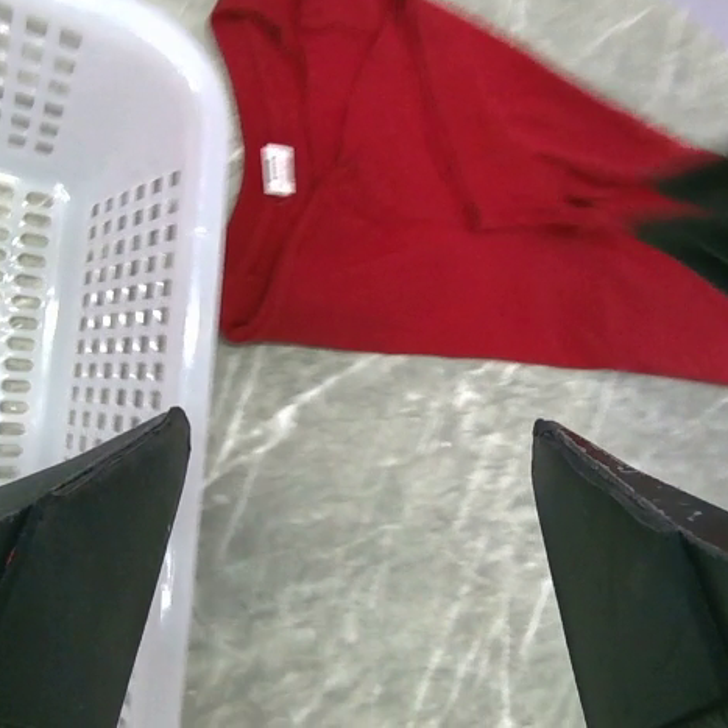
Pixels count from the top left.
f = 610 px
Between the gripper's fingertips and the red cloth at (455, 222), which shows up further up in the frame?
the red cloth at (455, 222)

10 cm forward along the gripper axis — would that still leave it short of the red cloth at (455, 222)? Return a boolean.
true

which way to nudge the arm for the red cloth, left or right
right

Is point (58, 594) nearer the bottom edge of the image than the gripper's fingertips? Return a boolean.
true

